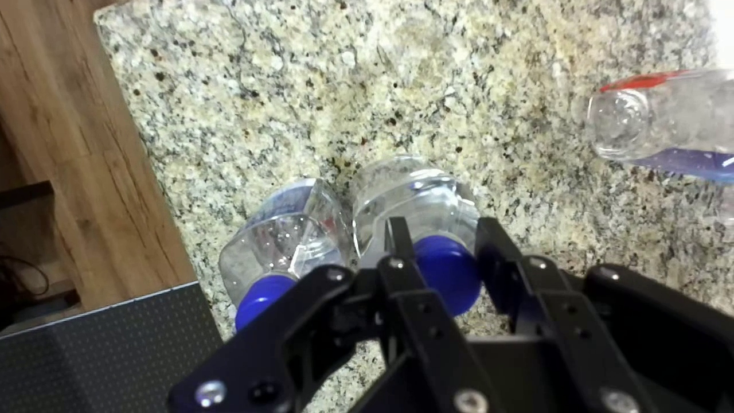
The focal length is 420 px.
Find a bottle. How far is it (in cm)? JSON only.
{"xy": [291, 240], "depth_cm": 22.7}
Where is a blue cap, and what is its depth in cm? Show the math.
Location: (444, 260)
Edge pixels: (423, 238), (475, 300)
Size in the image = sqrt((475 - 423)**2 + (300 - 238)**2) = 81 px
Physical size ~ 3.2 cm
Distance = focal length * physical size / size in the image = 420 * 3.2 / 81 = 16.6 cm
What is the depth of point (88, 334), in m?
1.272
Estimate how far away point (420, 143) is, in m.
0.344
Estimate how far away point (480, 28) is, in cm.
32.6
